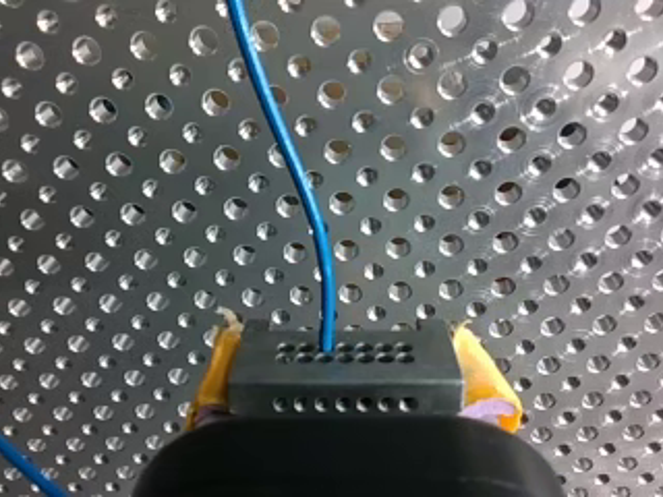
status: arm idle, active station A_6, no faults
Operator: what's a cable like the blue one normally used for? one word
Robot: Wiring
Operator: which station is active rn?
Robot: The active station is A_6.
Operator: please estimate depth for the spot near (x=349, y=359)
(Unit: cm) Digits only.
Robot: 11.6
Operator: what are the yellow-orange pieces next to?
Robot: They're on either side of the grey block with small holes.
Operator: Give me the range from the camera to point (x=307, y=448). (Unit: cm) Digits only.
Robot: 7.8
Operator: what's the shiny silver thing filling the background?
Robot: A perforated metal surface
